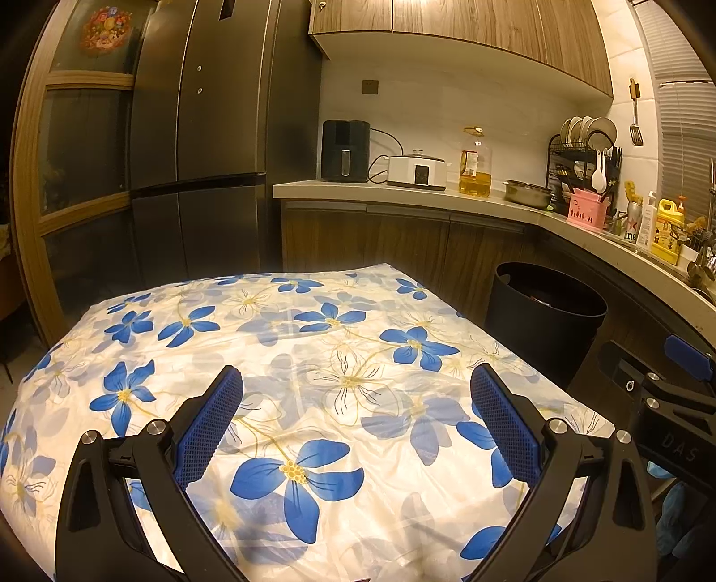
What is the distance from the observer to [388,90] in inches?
45.93

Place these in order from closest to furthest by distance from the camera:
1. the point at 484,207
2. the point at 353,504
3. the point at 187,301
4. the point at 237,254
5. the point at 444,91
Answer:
the point at 353,504
the point at 187,301
the point at 484,207
the point at 237,254
the point at 444,91

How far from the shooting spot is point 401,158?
1059mm

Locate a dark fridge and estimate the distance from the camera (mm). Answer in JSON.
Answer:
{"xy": [202, 134], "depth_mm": 737}

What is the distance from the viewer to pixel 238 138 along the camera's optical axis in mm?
737

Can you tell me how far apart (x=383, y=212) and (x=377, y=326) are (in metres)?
0.635

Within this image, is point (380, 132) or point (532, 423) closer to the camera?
point (532, 423)

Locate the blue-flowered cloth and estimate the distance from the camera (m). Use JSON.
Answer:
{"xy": [287, 358], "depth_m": 0.305}

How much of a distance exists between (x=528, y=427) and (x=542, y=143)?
1.714 m

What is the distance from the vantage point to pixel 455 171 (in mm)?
1298

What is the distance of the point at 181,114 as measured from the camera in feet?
2.307

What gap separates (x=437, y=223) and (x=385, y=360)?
2.375 ft

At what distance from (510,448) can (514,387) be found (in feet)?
0.821

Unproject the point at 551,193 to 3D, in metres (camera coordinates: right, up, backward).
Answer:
(0.959, 0.490, -1.045)

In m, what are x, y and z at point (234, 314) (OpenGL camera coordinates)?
(-0.183, -0.031, -0.385)

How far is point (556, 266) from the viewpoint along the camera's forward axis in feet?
2.396

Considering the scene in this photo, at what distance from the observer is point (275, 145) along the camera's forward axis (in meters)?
0.878

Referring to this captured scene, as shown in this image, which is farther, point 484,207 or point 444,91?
point 444,91

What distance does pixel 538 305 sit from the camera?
0.321 m
